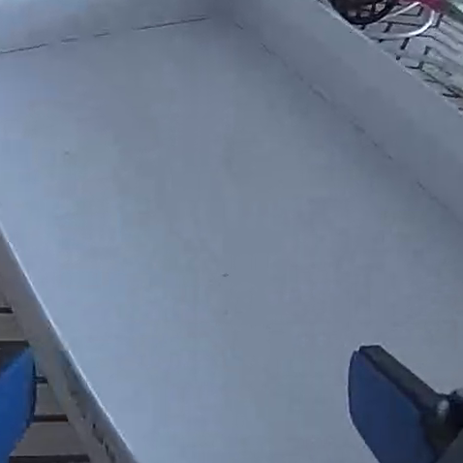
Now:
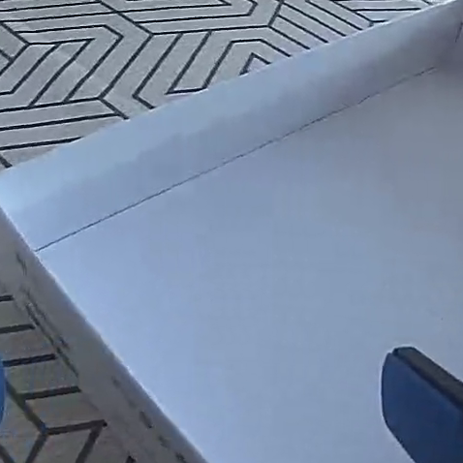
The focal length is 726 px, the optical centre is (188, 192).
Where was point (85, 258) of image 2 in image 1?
out of view
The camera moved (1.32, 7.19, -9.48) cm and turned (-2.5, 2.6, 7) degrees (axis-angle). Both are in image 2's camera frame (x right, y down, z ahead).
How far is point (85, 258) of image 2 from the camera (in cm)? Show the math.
Same point in image 1: out of view, so can't triangulate
Depth by eye ≈ 23.3 cm
